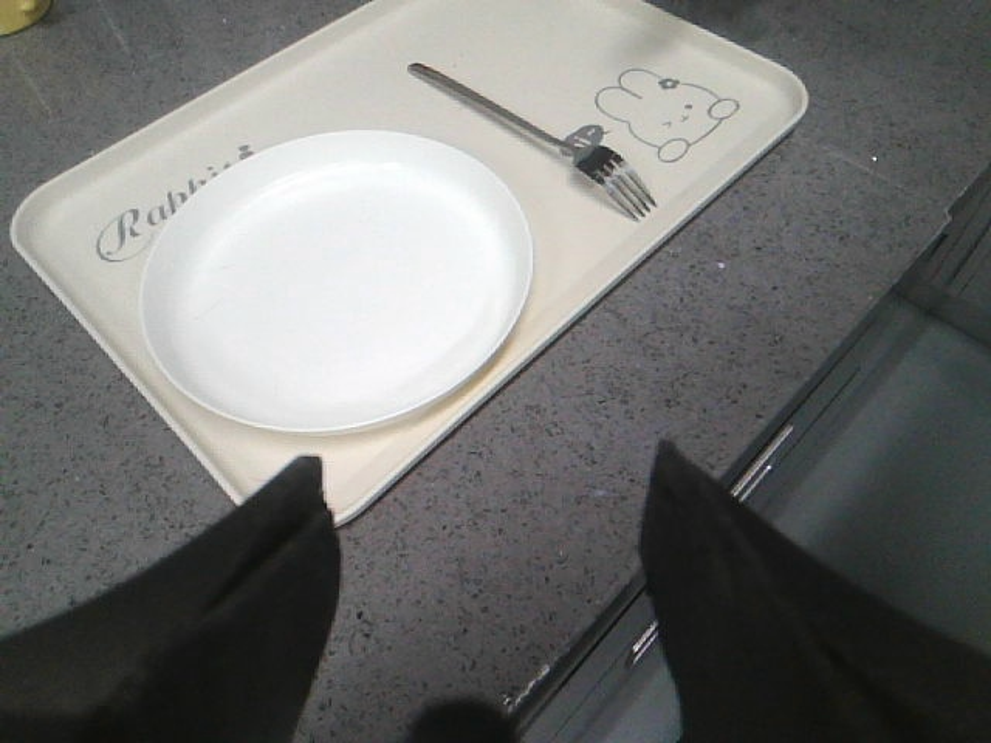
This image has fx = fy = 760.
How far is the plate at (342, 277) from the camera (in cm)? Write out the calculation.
Physical size ~ 18.2 cm
Edges: (143, 282), (530, 282)
Apparent size = 530 - 143 = 387 px
Depth = focal length * physical size / apparent size = 760 * 18.2 / 387 = 35.7 cm
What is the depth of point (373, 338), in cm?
35.3
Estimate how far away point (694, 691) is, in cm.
9.9
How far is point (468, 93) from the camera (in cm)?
45.2
